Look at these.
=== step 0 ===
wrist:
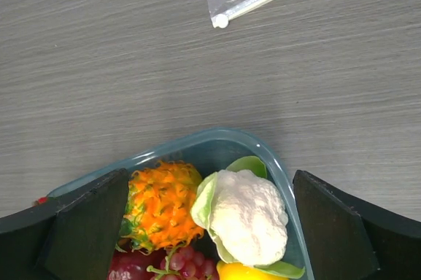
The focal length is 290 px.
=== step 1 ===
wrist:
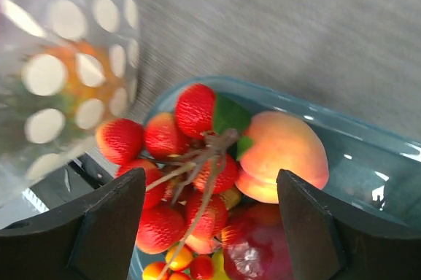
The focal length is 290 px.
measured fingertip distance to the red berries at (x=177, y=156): 6.3 cm
